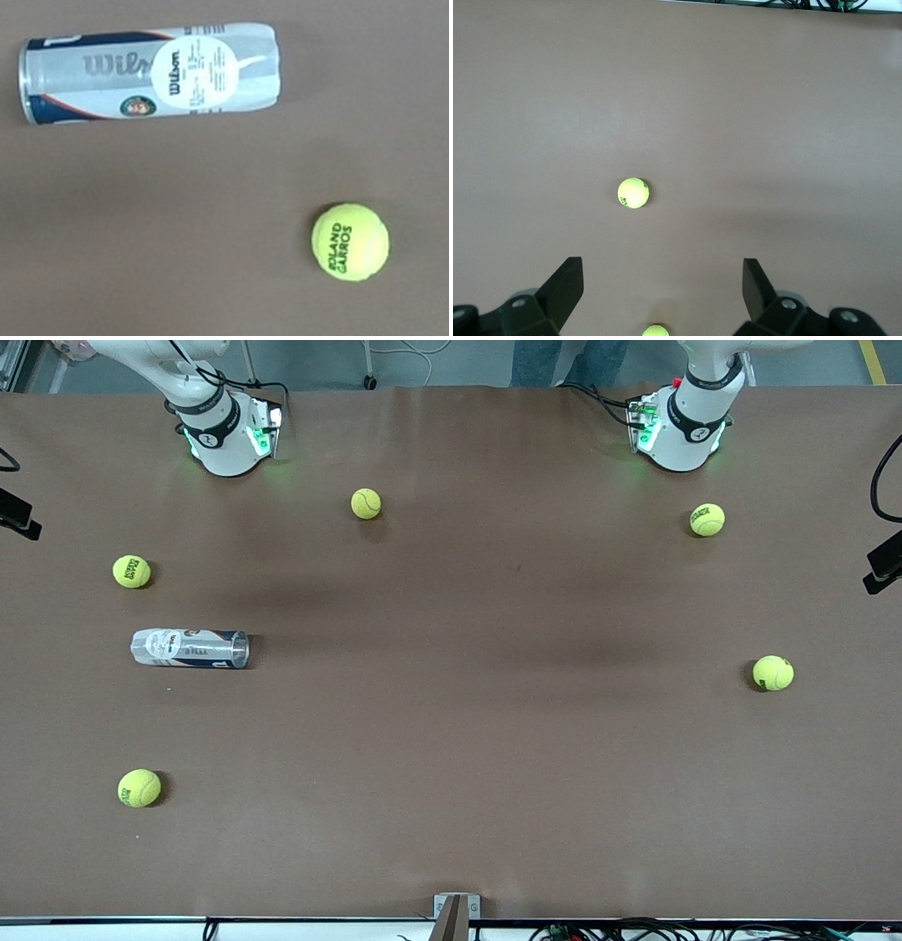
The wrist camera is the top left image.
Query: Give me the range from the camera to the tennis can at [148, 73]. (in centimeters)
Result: From the lens, the tennis can at [148, 73] is about 54.6 centimeters away.
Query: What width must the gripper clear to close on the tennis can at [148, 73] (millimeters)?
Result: Edge to edge, the tennis can at [148, 73] spans 72 millimeters.
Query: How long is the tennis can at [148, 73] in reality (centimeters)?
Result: The longest visible dimension of the tennis can at [148, 73] is 21.2 centimeters.
